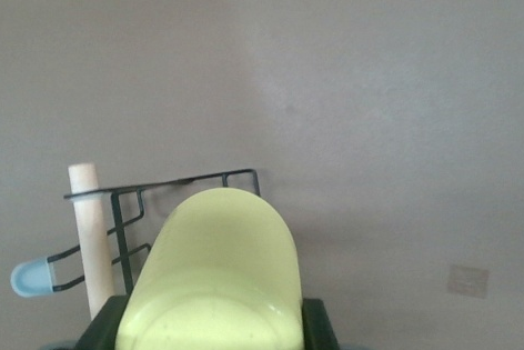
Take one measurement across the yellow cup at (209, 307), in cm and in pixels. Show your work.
True size ≈ 5.4 cm
Endpoints: (127, 307), (300, 307)
Apparent size = 300 - 127 = 173 px
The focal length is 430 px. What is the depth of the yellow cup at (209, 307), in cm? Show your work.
Distance = focal length * true size / apparent size = 430 * 5.4 / 173 = 13.4 cm
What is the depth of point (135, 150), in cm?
39.0
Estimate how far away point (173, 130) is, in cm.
38.5
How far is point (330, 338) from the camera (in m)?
0.126
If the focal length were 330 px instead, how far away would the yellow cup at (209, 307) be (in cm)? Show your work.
Distance = focal length * true size / apparent size = 330 * 5.4 / 173 = 10.3 cm
